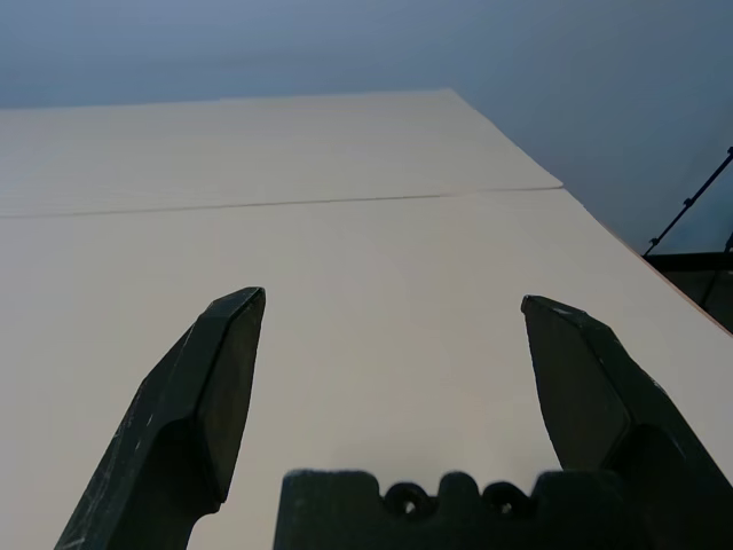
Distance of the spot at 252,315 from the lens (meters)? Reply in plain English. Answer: The camera sees the spot at 252,315 at a depth of 0.109m.
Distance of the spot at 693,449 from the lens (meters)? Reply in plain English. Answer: The camera sees the spot at 693,449 at a depth of 0.071m.
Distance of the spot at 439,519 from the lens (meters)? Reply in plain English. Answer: The camera sees the spot at 439,519 at a depth of 0.057m.
